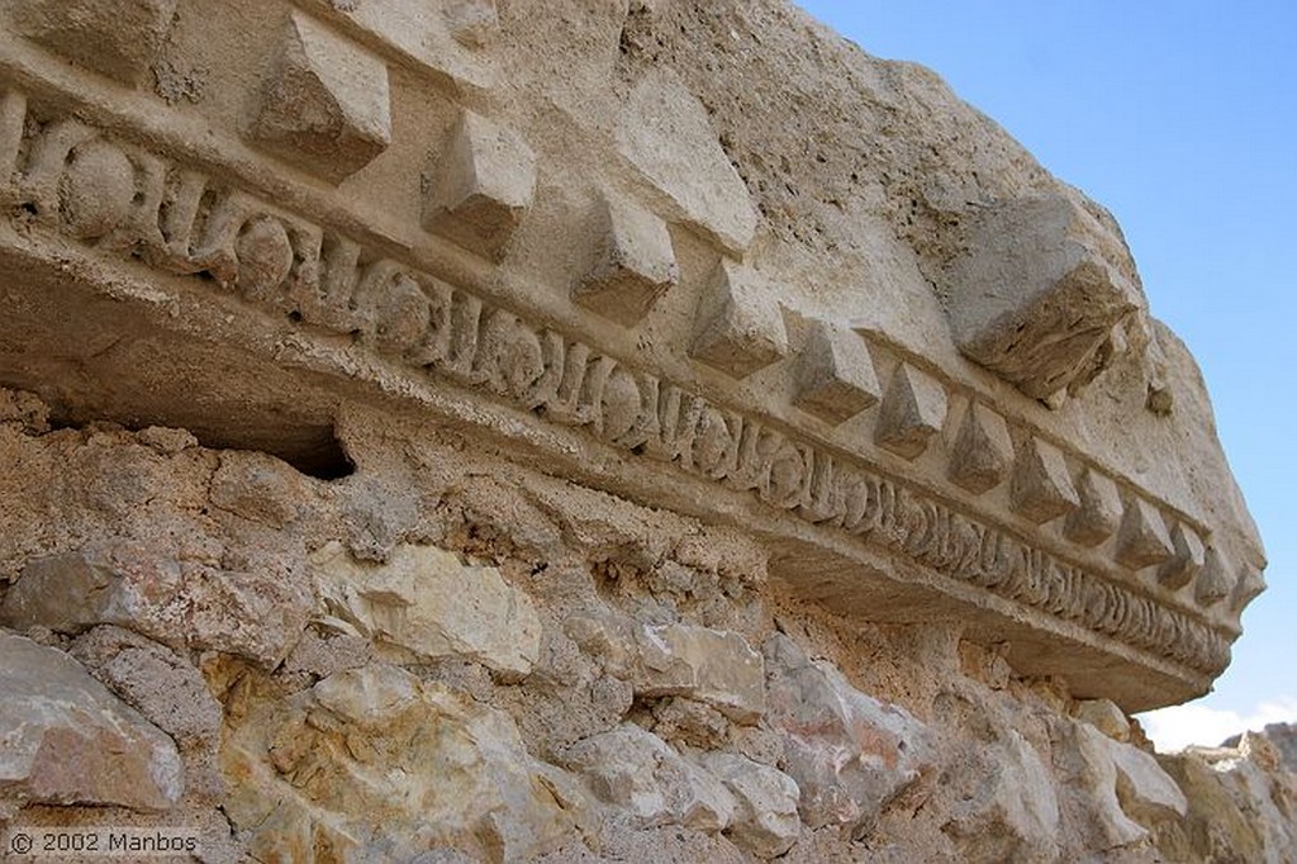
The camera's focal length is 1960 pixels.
<question>Quick one: depth of the stone block at (x=431, y=604) in cm?</question>
<answer>approx. 127 cm</answer>
<question>Quick one: depth of the pyramid-shaped stone ornament at (x=323, y=101) in cm?</question>
<answer>approx. 116 cm</answer>
<question>Quick one: depth of the weathered limestone block at (x=393, y=770) in cm?</question>
<answer>approx. 120 cm</answer>
